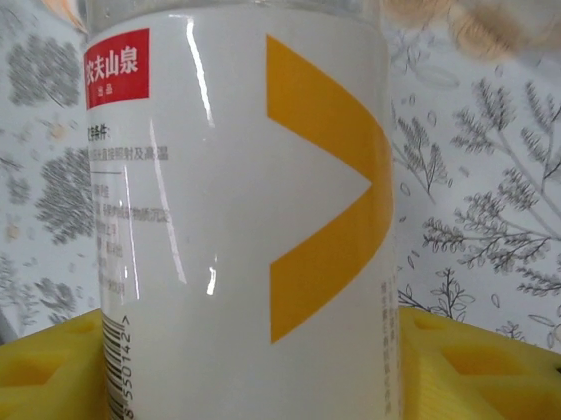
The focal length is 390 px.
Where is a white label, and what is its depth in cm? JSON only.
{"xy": [241, 152], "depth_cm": 5.7}
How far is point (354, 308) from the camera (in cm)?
6.2
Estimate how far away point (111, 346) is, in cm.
6.7
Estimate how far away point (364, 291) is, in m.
0.063
